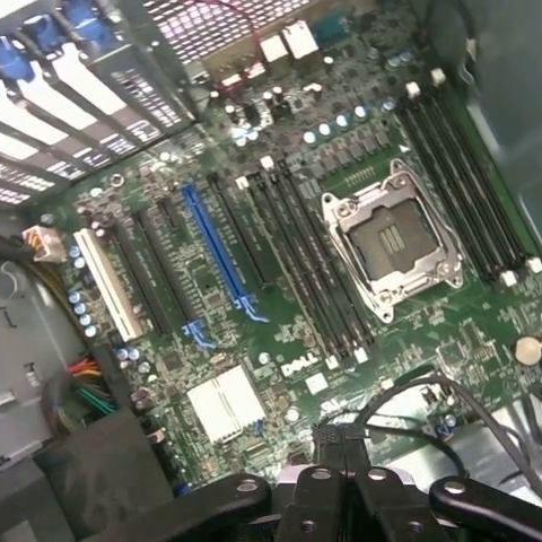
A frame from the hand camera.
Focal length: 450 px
A card covers exactly one half of the image, left or right. Which half must it be if the CPU socket is hidden?
A) left
B) right
B) right
Within the frame, could more equal-width items be lined up side by side to the left of the CPU socket than to its right?
A) yes
B) no
A) yes
